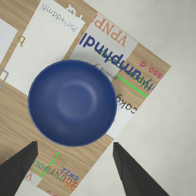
The surface at 186,64 has a depth from the camera of 0.27 m.
The surface at 130,108 has a depth from the camera of 0.28 m.
The bowl at 72,103 has a depth from the camera of 0.26 m.
The surface at 67,113 has a depth from the camera of 0.26 m.
The surface at 99,173 has a depth from the camera of 0.30 m.
The surface at 120,130 has a depth from the camera of 0.28 m.
